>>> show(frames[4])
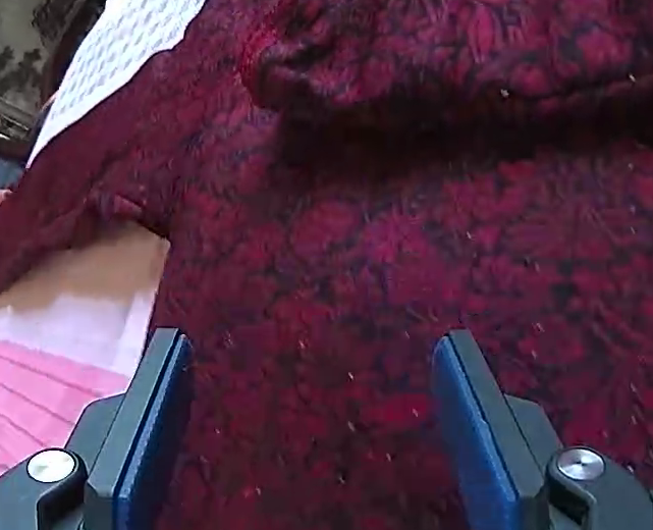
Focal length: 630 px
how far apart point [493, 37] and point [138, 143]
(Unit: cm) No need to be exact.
around 20 cm
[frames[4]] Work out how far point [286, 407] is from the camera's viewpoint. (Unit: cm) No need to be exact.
around 16 cm
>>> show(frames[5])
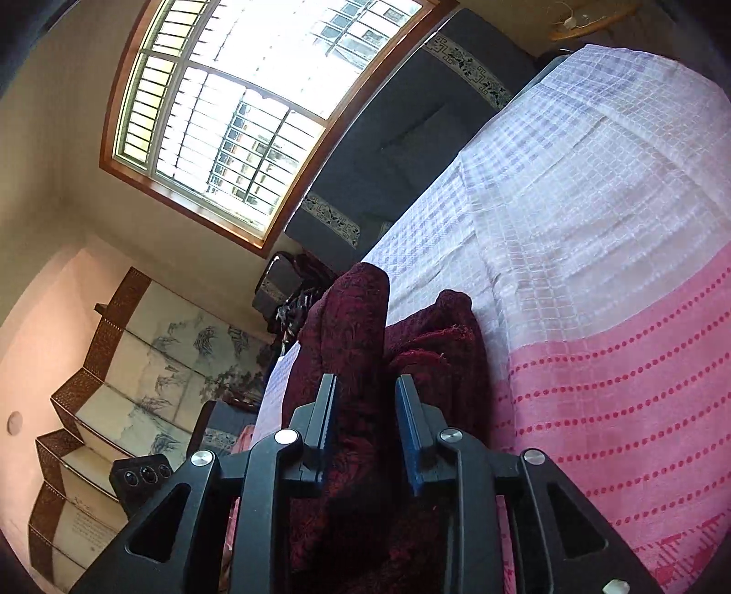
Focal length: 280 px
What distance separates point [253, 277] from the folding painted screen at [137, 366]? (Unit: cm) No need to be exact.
around 112 cm
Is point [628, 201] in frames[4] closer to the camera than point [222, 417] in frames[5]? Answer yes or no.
yes
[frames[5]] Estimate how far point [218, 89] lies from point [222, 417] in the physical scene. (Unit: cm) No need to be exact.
around 193 cm
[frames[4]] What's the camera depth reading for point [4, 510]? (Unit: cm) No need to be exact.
around 7 cm
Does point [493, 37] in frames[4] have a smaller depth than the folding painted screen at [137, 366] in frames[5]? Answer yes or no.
yes
